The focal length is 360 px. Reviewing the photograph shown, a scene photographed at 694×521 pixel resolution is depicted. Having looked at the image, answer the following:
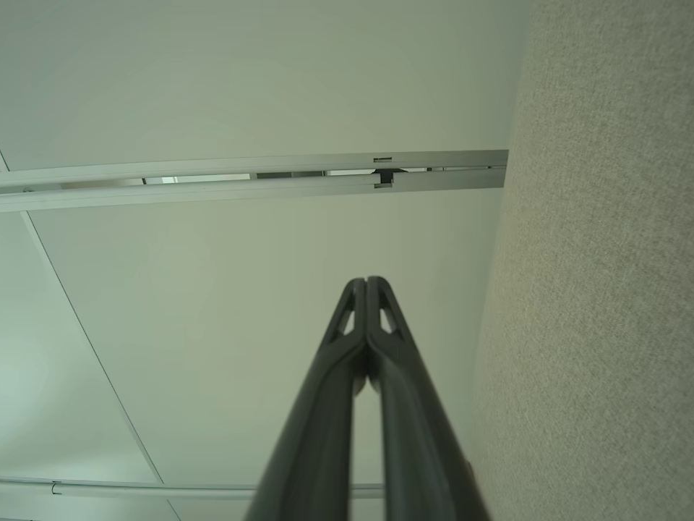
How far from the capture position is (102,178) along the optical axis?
0.519 meters

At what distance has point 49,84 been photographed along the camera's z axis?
1.511 feet

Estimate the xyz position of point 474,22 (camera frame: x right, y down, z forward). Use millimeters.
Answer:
(180, -335, 488)

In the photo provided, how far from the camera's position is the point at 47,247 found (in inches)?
23.41

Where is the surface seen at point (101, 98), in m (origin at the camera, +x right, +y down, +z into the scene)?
(-0.325, -0.215, 0.467)

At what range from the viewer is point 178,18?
441 millimetres

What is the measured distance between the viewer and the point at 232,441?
2.596 feet

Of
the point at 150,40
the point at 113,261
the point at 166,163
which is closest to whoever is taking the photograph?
the point at 150,40

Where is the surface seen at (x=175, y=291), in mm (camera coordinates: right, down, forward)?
(-292, 52, 613)

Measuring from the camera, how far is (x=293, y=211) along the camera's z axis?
0.540 metres

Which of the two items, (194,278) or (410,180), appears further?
(194,278)

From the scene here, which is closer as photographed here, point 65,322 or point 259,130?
point 259,130

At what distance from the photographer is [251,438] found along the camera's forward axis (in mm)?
779

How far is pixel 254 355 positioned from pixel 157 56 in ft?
1.631

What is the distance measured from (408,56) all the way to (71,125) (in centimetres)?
46.9

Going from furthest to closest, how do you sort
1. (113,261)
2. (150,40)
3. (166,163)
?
(113,261) > (166,163) > (150,40)

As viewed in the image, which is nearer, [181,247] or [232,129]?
[232,129]

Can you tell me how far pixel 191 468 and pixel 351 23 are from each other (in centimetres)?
97.2

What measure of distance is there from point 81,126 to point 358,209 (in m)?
0.401

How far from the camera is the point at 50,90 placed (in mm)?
465

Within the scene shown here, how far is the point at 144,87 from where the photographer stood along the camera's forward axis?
1.512 feet

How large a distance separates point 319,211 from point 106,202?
1.047 ft

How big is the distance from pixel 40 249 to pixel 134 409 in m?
0.383
